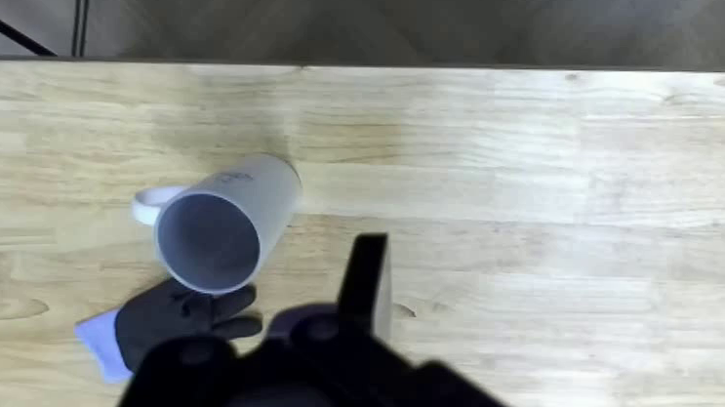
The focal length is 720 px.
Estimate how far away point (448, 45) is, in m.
1.288
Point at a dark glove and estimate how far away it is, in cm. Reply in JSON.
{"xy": [168, 312], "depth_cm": 68.6}
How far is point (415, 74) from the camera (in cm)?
61.2
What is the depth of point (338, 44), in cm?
130.4
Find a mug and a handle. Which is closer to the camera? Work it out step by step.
Mug: pixel (220, 220), depth ≈ 62.9 cm
Handle: pixel (150, 198), depth ≈ 57.0 cm
Compare the depths: 57.0 < 62.9
Closer to the camera: handle
